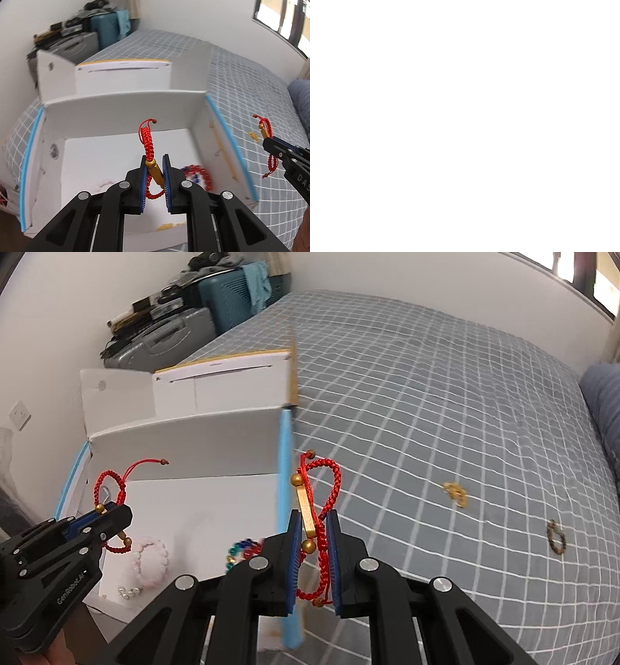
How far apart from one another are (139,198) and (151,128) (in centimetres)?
25.1

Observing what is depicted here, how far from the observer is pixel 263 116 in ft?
1.50

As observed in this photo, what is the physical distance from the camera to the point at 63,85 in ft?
0.93

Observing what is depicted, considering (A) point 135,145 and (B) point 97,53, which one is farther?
(B) point 97,53

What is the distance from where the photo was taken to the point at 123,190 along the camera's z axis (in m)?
0.07

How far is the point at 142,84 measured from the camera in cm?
44.5

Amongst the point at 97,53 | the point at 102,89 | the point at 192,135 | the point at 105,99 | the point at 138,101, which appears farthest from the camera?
the point at 97,53

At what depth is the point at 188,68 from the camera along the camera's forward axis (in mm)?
324

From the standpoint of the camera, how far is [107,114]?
0.824 feet

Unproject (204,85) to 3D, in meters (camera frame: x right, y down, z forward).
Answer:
(0.106, -0.086, 0.261)

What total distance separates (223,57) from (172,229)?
104.2 centimetres

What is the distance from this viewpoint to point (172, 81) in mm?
461

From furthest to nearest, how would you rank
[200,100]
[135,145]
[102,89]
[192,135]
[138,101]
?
1. [102,89]
2. [192,135]
3. [135,145]
4. [200,100]
5. [138,101]

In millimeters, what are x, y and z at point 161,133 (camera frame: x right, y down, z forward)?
(15, 19, 325)

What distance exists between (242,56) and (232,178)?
1.16 meters

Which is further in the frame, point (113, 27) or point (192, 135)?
point (113, 27)

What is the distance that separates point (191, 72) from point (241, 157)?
239 millimetres

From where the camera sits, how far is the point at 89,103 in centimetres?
21.7

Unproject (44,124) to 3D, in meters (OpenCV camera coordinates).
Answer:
(-0.210, -0.004, 0.189)

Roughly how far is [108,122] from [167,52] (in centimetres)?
71.0

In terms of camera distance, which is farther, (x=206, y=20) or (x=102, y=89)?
(x=206, y=20)

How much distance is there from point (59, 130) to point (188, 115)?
0.995ft

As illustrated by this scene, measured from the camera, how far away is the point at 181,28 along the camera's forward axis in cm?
91.1
